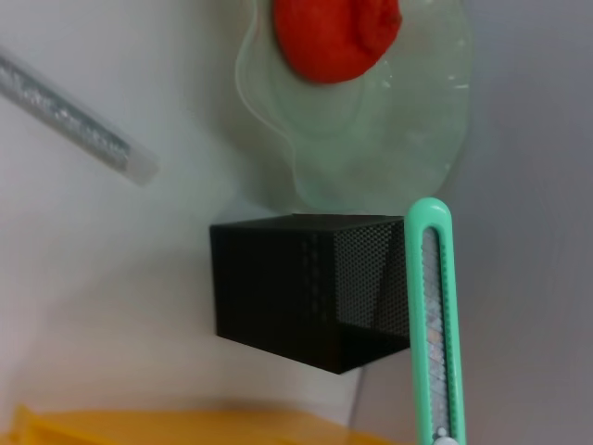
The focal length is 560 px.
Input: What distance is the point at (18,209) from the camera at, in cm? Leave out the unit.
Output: 27.3
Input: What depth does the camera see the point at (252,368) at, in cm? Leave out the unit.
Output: 37.4
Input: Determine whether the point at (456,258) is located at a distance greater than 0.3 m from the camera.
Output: Yes.
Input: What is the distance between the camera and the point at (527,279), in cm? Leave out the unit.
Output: 37.8
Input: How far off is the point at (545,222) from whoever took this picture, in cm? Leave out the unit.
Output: 38.0
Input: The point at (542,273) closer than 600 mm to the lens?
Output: Yes.
